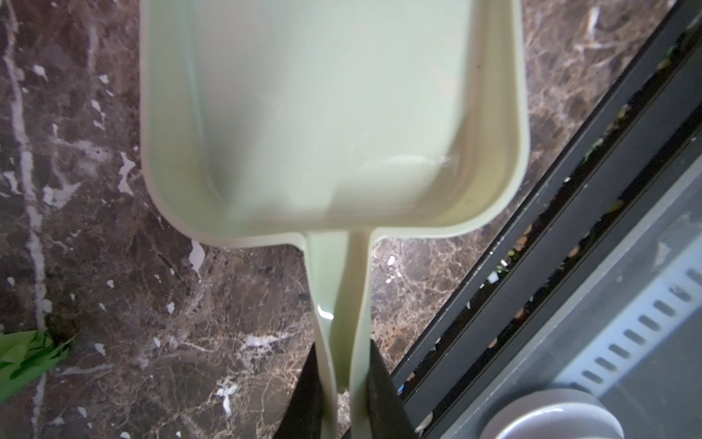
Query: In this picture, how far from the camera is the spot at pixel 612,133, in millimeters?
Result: 122 mm
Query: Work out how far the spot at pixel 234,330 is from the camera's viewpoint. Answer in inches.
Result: 5.8 in
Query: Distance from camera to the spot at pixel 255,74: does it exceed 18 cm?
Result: no
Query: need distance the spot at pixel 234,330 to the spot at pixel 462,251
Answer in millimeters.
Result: 139 mm
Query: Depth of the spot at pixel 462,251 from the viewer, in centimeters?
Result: 13.5 cm
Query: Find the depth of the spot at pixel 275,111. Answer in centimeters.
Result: 10.2 cm
